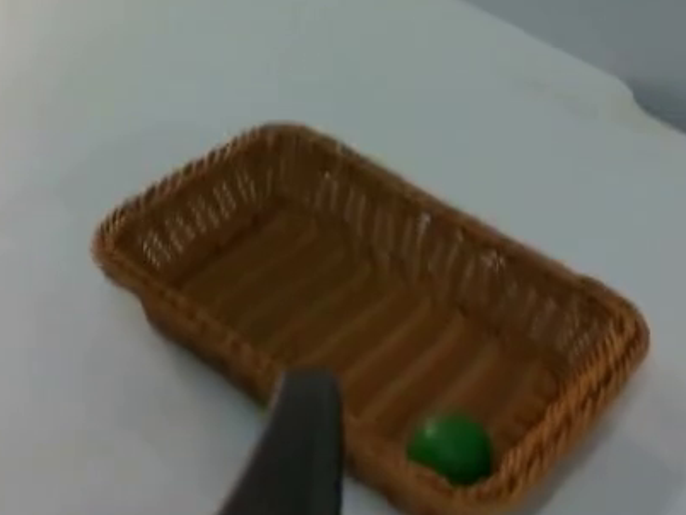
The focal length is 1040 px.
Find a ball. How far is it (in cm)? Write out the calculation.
Location: (449, 445)
Endpoints: (420, 428), (491, 468)
Size in the image = √((491 − 420)² + (468 − 428)²) = 81 px
Physical size ≈ 3.9 cm
Distance = focal length × physical size / size in the image = 1040 × 3.9 / 81 = 50.1 cm
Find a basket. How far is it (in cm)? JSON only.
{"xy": [246, 147], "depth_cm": 70.3}
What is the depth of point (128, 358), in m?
0.63
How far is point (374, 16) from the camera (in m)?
0.99
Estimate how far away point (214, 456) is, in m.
0.57
